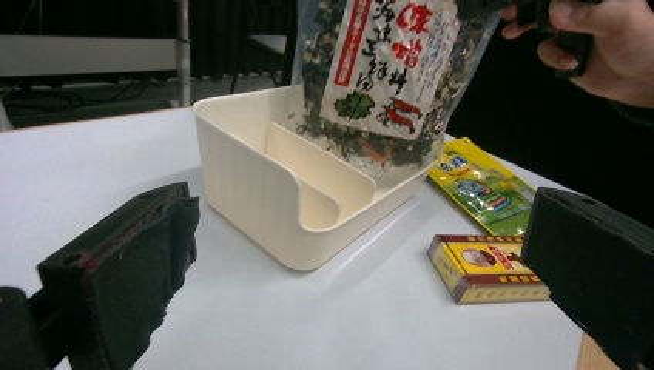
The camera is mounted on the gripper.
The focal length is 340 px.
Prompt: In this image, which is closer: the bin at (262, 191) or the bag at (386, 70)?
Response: the bin

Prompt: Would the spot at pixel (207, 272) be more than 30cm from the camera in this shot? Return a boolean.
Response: false

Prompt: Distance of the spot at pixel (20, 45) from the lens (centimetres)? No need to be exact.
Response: approx. 125cm

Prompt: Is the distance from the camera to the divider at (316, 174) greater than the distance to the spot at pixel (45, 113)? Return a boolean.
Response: false

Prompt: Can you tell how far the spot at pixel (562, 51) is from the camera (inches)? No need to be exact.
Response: approx. 12in

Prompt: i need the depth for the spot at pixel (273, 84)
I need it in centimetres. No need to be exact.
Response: approx. 256cm

